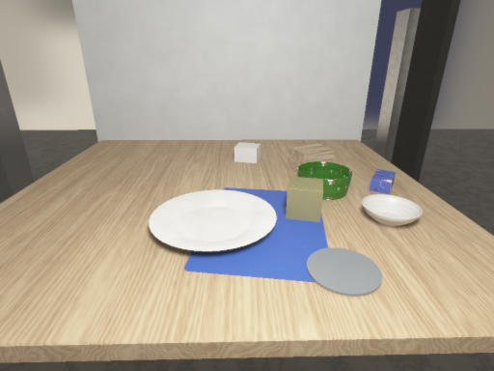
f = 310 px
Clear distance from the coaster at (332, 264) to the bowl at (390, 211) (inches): 3.9
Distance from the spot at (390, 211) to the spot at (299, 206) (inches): 7.3
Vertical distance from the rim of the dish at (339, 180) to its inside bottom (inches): 1.7
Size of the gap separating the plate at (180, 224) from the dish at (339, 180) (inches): 4.3
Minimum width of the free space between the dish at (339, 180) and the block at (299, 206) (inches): 1.3
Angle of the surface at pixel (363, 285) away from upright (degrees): 90
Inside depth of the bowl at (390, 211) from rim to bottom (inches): 1.0
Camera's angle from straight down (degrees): 67
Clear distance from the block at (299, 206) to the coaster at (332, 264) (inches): 3.4
